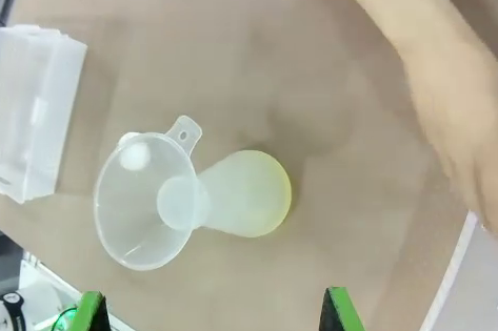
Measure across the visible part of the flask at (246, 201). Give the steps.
Real span ≈ 10.2 cm
Endpoints: (241, 150), (250, 237)
Apparent span = √((250 − 241)² + (237 − 150)²) = 87 px
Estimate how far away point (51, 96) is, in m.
0.56
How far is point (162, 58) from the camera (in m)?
0.52
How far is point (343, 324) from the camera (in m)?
0.11
